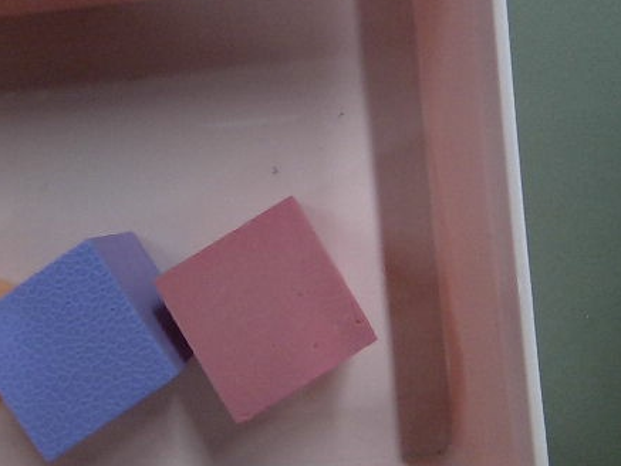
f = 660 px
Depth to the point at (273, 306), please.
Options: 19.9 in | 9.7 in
9.7 in
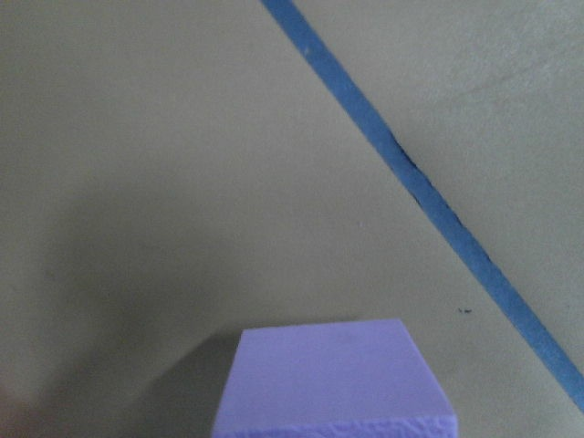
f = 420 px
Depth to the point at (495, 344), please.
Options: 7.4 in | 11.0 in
7.4 in
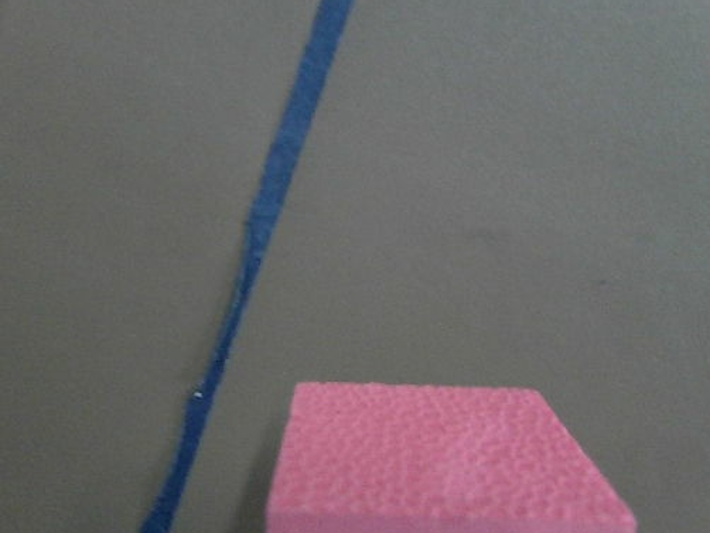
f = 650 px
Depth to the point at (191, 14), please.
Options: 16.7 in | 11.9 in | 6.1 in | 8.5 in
8.5 in
